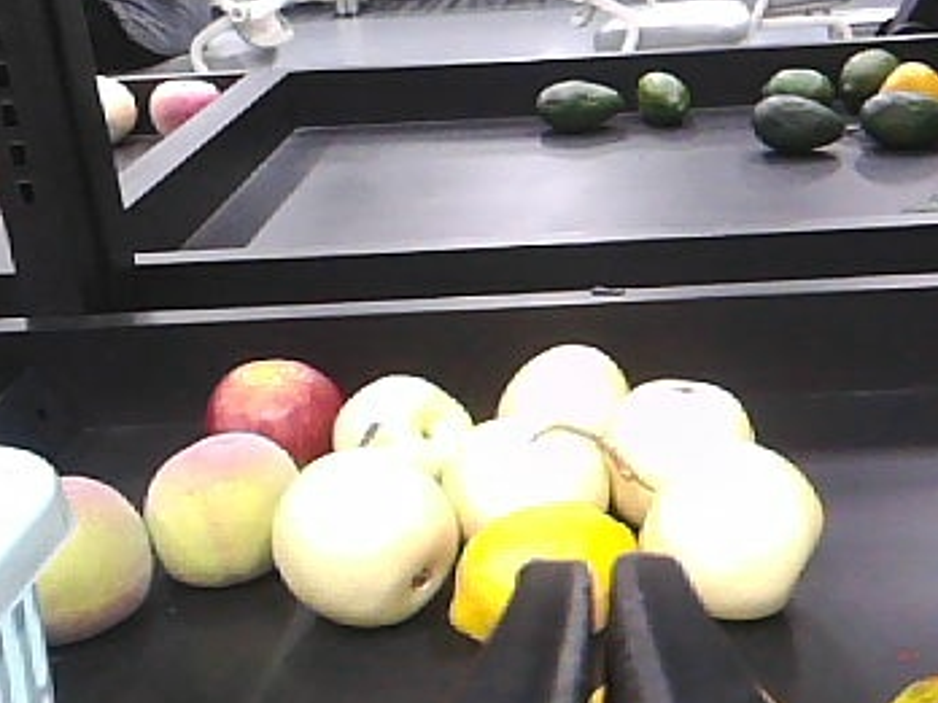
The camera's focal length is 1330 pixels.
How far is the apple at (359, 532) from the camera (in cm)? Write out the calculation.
Actual span ≈ 8.5 cm
Endpoints: (289, 486), (439, 586)
Span in pixels = √((439 − 289)² + (586 − 486)²) = 180 px
Depth = focal length × actual span / span in pixels = 1330 × 8.5 / 180 = 62.8 cm
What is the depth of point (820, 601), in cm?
63.0
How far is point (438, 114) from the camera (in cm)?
161.9
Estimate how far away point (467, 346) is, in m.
0.843
